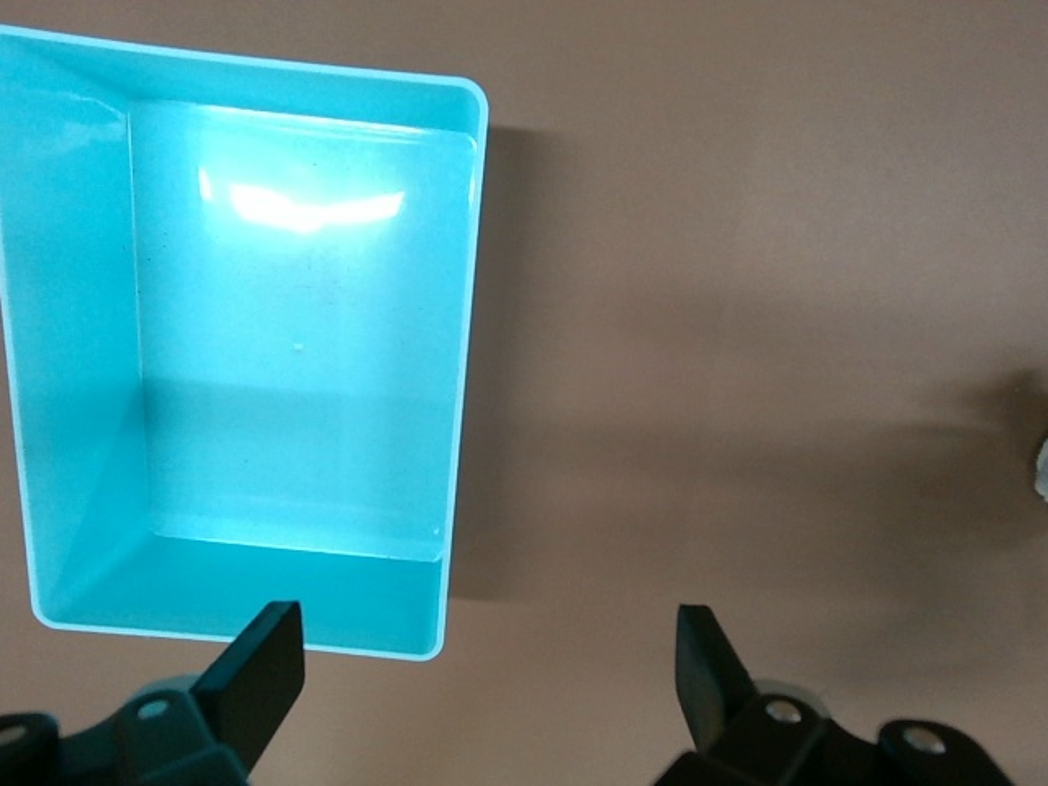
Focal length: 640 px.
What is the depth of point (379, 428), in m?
0.447
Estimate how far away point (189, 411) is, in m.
0.442
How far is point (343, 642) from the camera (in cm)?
38.3
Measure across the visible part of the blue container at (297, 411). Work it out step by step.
Actual span: about 32.4 cm
Edge pixels: (195, 637), (246, 60)
Span in the image = sqrt((246 - 195)^2 + (637 - 60)^2) = 579 px
